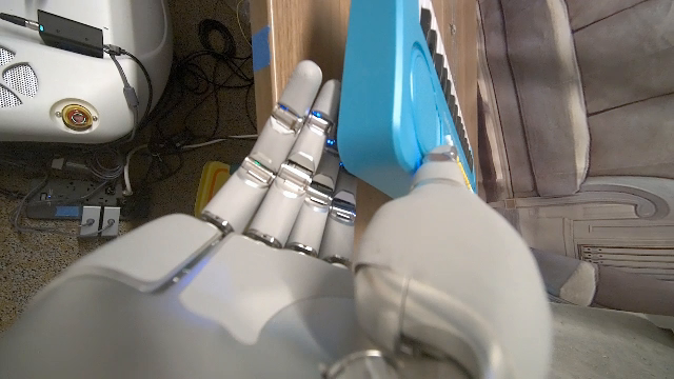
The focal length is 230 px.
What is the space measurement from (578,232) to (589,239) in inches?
0.88

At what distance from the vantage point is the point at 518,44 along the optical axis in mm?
634

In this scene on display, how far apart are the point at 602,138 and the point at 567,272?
31.9cm

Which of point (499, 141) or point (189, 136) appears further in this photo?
point (189, 136)

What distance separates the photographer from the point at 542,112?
63.7 cm

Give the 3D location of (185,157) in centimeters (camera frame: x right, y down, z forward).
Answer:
(-58.1, -14.0, 89.2)

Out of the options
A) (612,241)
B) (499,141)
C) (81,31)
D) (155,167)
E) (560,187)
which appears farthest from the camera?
(155,167)

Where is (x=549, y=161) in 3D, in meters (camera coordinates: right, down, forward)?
(0.569, -0.088, 0.631)

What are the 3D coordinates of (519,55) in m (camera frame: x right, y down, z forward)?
(0.494, -0.357, 0.637)

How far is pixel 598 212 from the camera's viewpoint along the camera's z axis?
55.5 cm

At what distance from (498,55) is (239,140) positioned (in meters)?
0.981

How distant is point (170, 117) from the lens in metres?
0.866

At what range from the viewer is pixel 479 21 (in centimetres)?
70.4

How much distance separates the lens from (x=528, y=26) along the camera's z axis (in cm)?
61.5

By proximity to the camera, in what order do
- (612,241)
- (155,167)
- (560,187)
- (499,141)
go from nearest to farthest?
(612,241) < (560,187) < (499,141) < (155,167)

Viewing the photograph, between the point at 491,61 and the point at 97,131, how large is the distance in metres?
1.007

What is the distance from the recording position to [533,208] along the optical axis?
62.5 centimetres

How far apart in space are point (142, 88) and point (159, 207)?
1.445 ft

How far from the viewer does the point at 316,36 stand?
0.191 meters

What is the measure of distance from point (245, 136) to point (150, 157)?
1.176ft

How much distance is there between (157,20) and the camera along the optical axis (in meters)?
0.558

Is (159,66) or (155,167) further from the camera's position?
(155,167)

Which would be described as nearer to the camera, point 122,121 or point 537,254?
point 122,121
